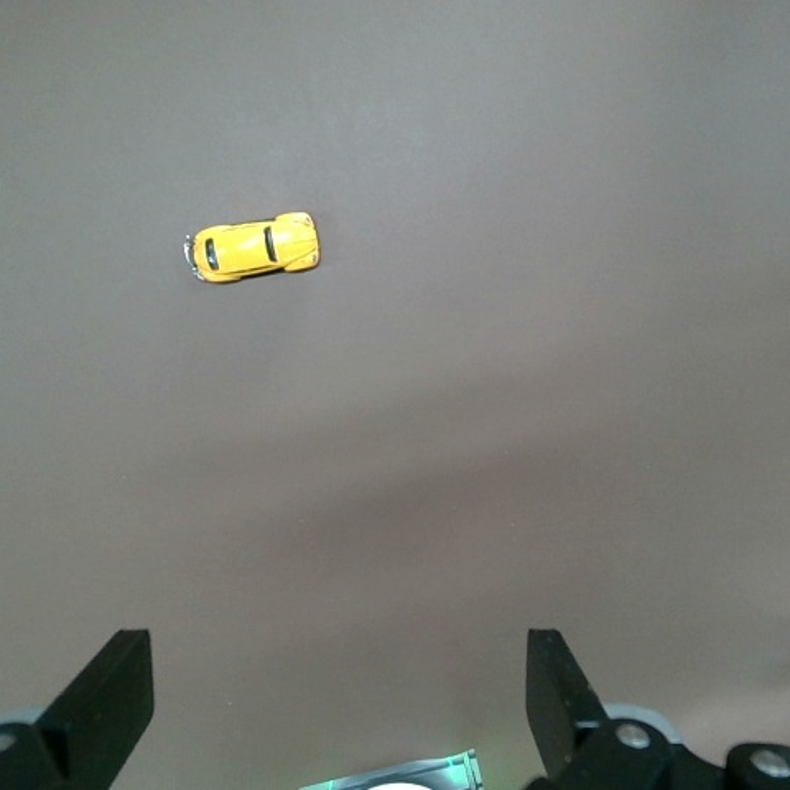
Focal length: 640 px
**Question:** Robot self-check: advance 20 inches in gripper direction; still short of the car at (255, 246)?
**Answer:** No

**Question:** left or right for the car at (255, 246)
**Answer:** Left

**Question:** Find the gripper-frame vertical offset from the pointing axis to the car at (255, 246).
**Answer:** Up: 6.3 inches

